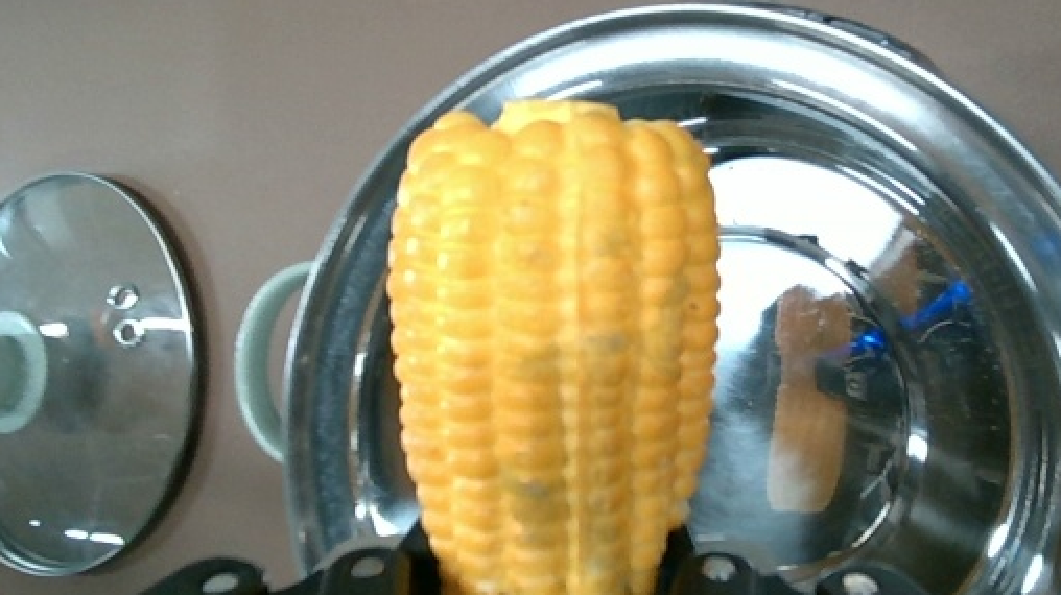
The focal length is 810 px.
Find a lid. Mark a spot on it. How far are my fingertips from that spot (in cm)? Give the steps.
Where the fingertips would meet: pixel (568, 506), depth ≈ 16.4 cm
Lid: pixel (69, 314), depth ≈ 47.6 cm
Forward = object depth - fingertip depth = 47.6 - 16.4 = 31.2 cm
Right of the fingertips ≈ -31.7 cm
Down from the fingertips ≈ 0.1 cm
Distance = √(forward² + right² + down²) = √(31.2² + (-31.7)² + 0.1²) = 44.5 cm
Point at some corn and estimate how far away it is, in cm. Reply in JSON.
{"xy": [554, 249], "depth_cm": 10.9}
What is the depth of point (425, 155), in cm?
11.7
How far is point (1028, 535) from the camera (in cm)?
21.0
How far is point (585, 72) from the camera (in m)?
0.226
